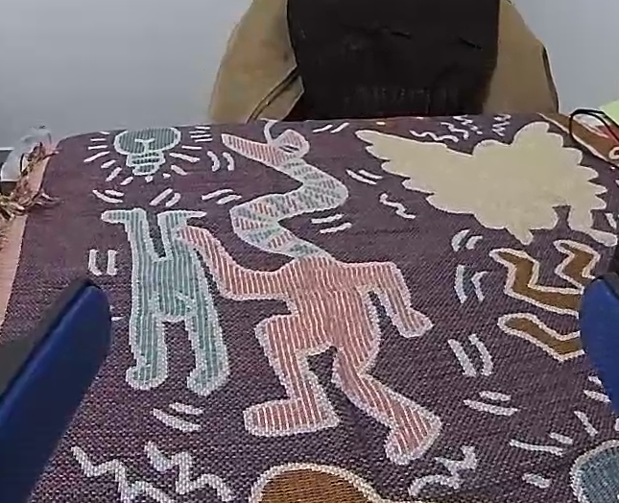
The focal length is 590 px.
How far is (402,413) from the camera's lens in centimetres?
37.0

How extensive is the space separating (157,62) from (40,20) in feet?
1.392

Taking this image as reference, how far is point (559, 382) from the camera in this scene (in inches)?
15.22

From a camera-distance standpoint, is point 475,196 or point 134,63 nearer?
point 475,196

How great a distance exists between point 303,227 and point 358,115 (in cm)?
30.3

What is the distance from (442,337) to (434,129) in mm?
363

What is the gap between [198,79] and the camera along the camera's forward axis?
1.884 m

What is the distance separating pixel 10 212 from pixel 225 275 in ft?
0.761

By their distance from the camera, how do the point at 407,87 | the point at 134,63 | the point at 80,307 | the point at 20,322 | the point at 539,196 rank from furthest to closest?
the point at 134,63 → the point at 407,87 → the point at 539,196 → the point at 20,322 → the point at 80,307

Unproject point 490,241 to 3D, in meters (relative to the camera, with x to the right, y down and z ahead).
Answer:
(0.165, -0.006, 0.525)

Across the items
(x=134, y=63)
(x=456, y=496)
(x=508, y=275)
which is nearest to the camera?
(x=456, y=496)

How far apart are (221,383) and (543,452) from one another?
211 mm

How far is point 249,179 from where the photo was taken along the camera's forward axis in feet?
1.985

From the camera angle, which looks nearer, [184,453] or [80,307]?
[80,307]

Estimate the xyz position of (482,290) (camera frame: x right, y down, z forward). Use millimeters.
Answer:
(139, 35, 468)

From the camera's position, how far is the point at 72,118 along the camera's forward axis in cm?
189.0

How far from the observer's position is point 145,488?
0.318 metres

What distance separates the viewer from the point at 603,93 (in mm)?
1411

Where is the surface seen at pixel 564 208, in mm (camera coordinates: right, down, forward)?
(260, -36, 566)

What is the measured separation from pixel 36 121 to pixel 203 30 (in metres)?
0.679

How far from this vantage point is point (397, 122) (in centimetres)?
73.5

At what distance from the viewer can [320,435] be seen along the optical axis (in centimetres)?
35.8

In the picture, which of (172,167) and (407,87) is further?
(407,87)
